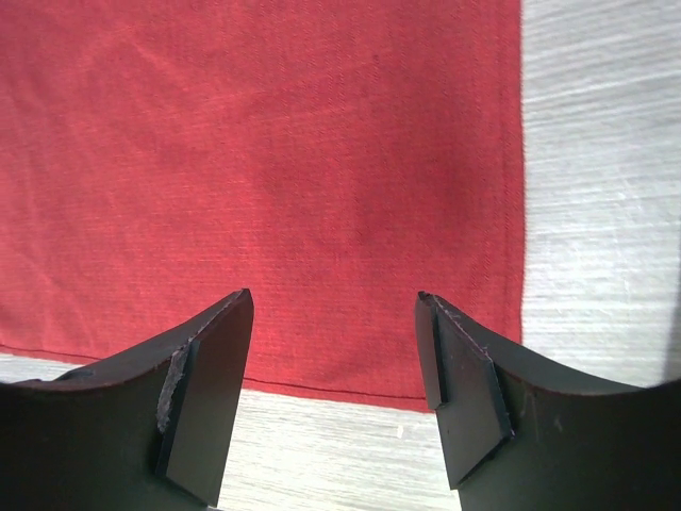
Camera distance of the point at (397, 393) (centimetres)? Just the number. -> 25.7
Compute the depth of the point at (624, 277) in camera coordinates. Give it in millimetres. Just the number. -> 200
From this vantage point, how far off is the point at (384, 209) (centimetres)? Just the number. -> 23.5
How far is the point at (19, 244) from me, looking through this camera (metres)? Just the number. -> 0.357
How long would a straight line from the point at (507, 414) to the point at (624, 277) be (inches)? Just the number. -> 6.5
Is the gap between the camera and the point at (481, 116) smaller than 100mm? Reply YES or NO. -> NO
